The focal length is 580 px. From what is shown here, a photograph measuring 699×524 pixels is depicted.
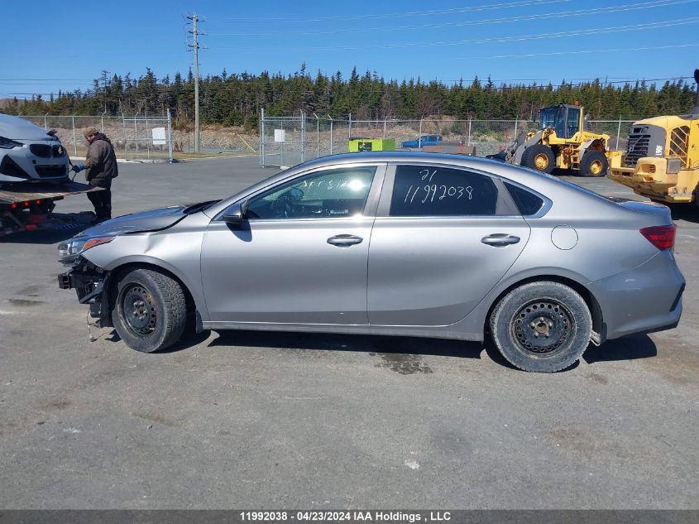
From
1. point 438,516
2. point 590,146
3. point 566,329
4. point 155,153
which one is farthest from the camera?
point 155,153

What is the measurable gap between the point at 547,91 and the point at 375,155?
227 ft

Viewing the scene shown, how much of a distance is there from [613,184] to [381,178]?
2013 cm

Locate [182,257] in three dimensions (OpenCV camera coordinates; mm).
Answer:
(-1338, -33, 4609)

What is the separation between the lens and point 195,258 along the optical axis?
459cm

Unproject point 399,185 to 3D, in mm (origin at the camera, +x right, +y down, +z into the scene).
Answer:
(390, -605, 4523)

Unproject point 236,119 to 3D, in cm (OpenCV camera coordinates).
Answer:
(-1383, -1749, 7075)

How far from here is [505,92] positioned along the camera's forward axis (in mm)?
67438

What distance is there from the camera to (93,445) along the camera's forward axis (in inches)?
135

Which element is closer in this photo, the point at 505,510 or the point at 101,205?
the point at 505,510

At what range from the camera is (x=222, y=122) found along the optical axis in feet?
236

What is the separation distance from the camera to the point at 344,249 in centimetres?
439

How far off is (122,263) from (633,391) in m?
4.07

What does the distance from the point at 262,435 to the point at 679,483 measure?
236 centimetres

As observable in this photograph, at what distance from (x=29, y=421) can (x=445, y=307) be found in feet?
9.76

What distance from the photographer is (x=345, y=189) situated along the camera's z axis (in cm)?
463

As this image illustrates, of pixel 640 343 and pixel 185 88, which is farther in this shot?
pixel 185 88

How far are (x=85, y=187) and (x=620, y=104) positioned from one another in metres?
61.4

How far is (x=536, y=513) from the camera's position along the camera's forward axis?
112 inches

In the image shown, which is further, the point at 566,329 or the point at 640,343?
the point at 640,343

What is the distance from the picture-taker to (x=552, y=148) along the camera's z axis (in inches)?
971

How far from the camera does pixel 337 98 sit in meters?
76.1

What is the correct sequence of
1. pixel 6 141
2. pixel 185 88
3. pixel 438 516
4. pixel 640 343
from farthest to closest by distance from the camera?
pixel 185 88 → pixel 6 141 → pixel 640 343 → pixel 438 516
